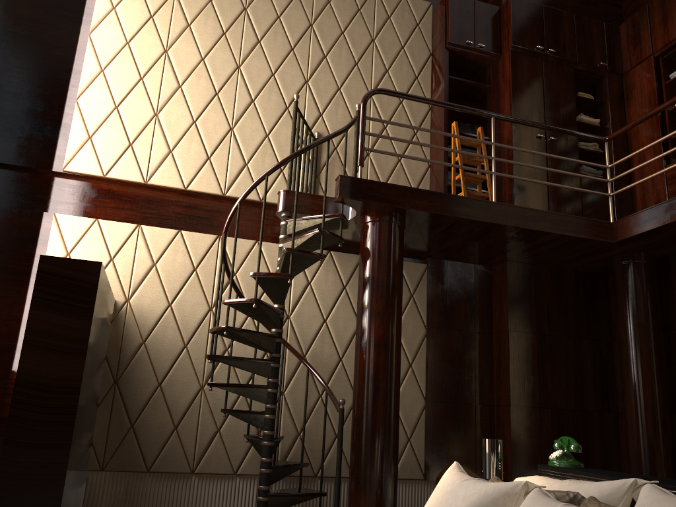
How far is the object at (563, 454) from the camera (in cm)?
265.8
